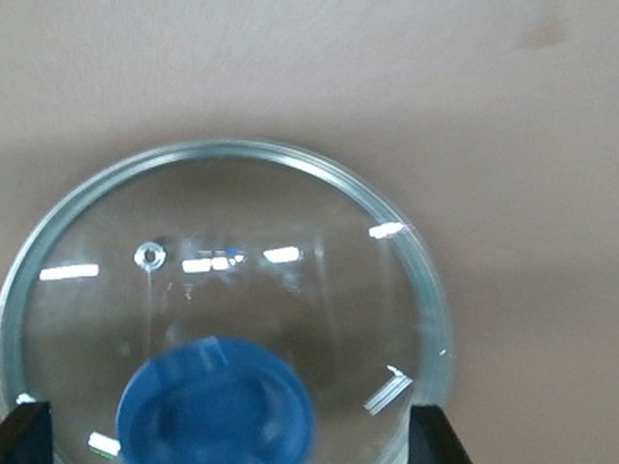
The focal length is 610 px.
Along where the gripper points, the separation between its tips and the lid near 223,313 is 0.073 m.
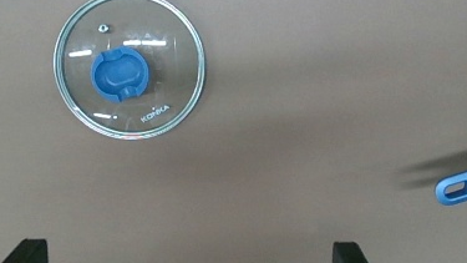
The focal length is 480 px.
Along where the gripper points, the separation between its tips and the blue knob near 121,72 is 0.360 m.
